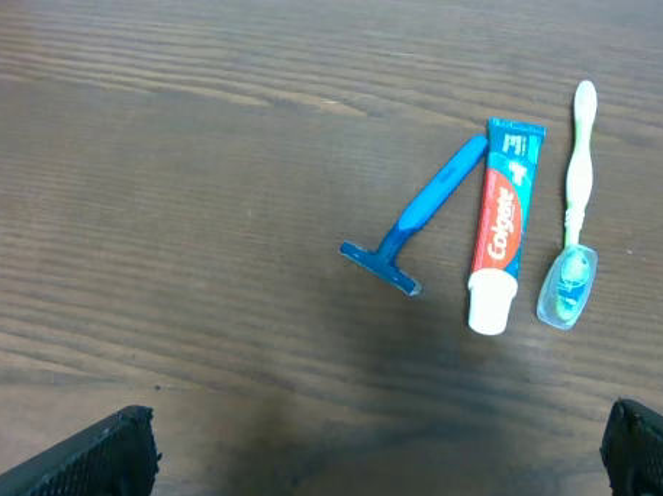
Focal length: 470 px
Judging by the camera image, is 'the gripper is not to the right of the toothpaste tube' false or true?
Answer:
True
Would tapping the toothpaste tube from the right move it closer to the middle of the image?
Answer:
Yes
